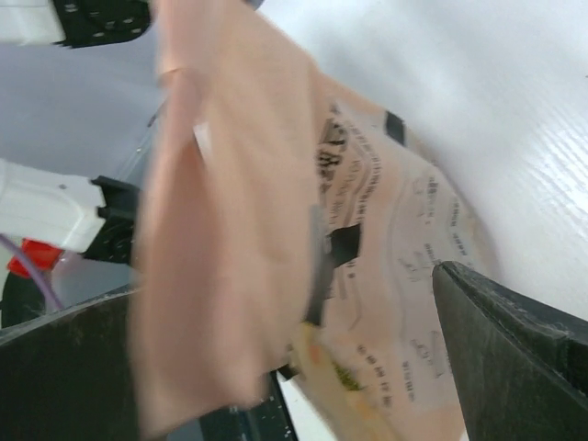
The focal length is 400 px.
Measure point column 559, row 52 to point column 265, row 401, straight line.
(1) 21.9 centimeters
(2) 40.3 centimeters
(2) 40.3 centimeters
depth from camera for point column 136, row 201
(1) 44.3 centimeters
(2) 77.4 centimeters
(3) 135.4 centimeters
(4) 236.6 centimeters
(1) 44.3 centimeters
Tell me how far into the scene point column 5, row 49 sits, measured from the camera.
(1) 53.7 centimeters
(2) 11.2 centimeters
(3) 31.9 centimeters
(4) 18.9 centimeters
(1) 53.7 centimeters
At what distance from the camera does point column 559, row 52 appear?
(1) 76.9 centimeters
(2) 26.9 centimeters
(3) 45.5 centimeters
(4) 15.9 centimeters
(2) 26.9 centimeters
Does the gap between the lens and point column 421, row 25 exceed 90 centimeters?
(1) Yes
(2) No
(2) No
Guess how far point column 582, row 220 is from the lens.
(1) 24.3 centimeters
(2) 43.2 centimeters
(1) 24.3 centimeters
